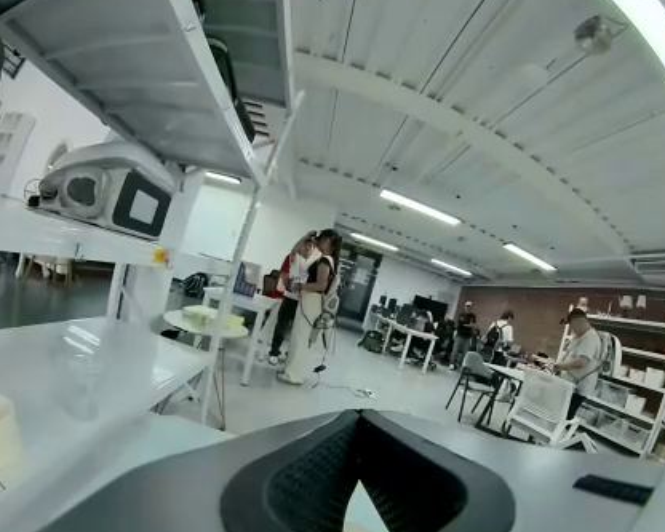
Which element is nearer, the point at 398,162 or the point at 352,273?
the point at 398,162

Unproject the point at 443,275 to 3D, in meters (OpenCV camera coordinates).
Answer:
(2.187, 0.168, 4.452)

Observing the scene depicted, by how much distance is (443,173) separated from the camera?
276.0cm

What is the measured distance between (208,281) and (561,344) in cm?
592.1

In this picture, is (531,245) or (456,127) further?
(531,245)

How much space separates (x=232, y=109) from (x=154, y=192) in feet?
1.073

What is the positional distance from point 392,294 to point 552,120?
3650 mm

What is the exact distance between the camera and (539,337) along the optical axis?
3.432m

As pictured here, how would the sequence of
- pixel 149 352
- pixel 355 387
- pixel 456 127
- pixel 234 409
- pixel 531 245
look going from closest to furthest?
pixel 149 352
pixel 234 409
pixel 456 127
pixel 355 387
pixel 531 245

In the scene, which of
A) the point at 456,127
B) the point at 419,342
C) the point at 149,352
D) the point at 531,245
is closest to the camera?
the point at 149,352

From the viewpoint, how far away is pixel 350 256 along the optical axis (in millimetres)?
4757

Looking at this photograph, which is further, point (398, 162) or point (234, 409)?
point (398, 162)

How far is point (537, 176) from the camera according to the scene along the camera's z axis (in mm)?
1859

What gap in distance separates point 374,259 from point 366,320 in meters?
1.236

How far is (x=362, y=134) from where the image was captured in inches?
105.51

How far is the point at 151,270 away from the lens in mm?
1109

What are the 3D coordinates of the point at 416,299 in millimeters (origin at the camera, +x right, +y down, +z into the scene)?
(1545, 611, 4239)

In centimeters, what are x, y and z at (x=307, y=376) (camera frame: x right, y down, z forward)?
(-29.4, 123.2, 253.9)

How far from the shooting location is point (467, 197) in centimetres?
303.2

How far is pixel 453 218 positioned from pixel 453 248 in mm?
1374

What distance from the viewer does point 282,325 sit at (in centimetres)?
263.7

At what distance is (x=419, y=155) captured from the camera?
8.738 feet

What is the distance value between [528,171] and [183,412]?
3467mm
